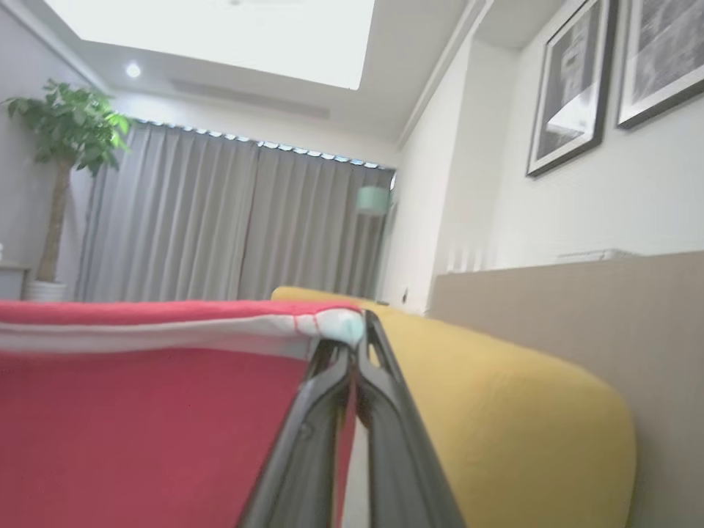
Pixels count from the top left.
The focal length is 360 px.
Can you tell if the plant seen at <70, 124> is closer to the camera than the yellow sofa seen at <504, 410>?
Nope.
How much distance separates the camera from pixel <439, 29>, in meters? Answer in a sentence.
In this image, the depth of pixel <439, 29> is roughly 2.277 m.
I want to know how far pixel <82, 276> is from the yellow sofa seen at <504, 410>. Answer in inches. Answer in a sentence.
The real-world distance between pixel <82, 276> and the yellow sofa seen at <504, 410> is approximately 162.6 in.
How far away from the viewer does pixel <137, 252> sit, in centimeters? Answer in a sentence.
The distance between the lens and pixel <137, 252> is 357.1 cm.
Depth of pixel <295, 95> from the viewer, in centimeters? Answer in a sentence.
From the lens, pixel <295, 95> is about 335.3 cm away.
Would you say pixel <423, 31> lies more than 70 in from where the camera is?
Yep.
